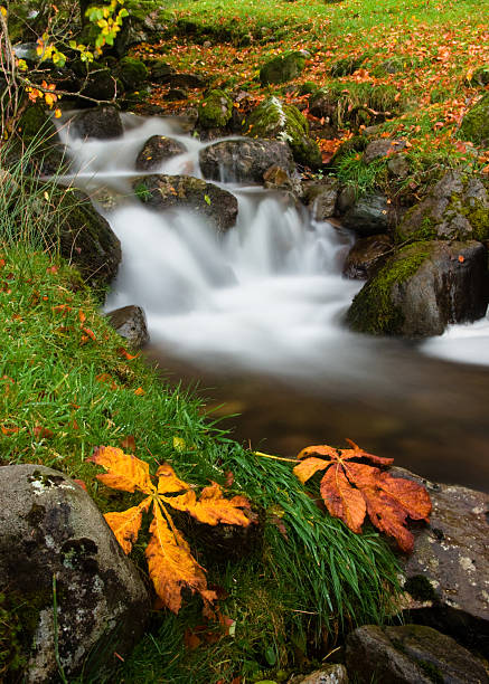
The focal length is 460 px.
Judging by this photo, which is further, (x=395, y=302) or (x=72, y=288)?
(x=395, y=302)

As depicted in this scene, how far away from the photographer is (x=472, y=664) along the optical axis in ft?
4.96

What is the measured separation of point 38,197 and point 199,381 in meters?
2.13

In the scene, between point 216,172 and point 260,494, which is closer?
point 260,494

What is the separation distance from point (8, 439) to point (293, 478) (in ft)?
3.92

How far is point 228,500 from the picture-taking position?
5.64 feet

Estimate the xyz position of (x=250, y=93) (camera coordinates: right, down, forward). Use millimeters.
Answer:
(151, -6711, 12469)

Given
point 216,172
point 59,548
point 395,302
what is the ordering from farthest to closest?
point 216,172
point 395,302
point 59,548

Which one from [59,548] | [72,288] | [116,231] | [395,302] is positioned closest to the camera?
[59,548]

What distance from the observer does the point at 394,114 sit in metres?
9.80

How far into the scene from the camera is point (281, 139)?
9320 mm

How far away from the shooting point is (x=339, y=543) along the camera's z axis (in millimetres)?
1854

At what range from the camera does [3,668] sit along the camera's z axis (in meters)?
1.04

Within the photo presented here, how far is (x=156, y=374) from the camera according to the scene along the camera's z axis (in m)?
3.65

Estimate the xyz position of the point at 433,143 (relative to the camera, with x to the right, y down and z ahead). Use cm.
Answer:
(302, -317, 739)

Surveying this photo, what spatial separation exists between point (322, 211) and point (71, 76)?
838cm

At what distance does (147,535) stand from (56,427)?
585mm

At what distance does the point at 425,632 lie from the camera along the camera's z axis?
1.63 m

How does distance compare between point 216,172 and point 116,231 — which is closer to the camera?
point 116,231

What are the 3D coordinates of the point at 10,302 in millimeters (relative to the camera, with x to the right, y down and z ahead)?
(-1505, -256, 2977)

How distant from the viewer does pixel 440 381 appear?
13.7 ft

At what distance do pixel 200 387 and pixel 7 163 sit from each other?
2.55 meters

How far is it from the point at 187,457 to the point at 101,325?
179 centimetres
